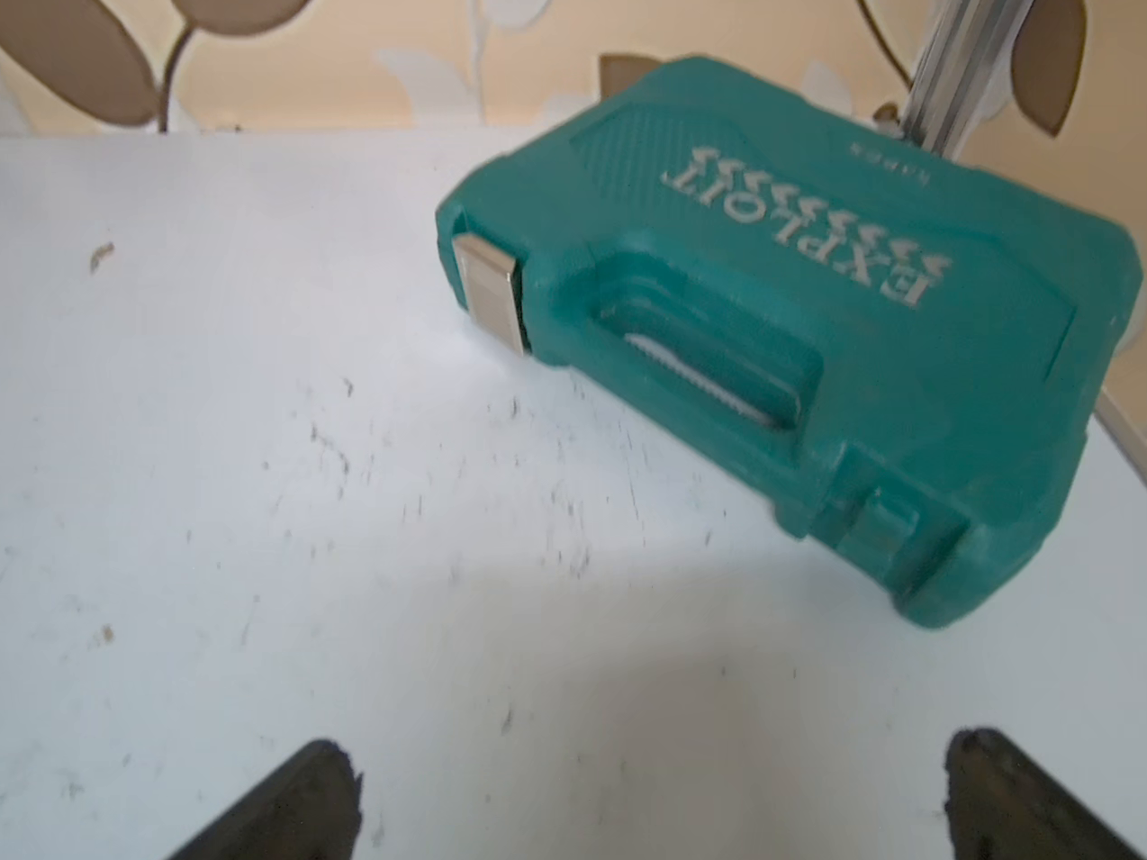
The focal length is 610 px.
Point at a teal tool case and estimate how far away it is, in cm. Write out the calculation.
Location: (858, 313)
Endpoints: (571, 120), (1076, 465)
Size in pixels = √((1076 − 571)² + (465 − 120)²) = 612 px
Real size ≈ 23.6 cm
Distance from the camera = focal length × real size / size in pixels = 610 × 23.6 / 612 = 23.5 cm
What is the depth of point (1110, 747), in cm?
18.6
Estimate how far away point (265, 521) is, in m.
0.209
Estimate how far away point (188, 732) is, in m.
0.169
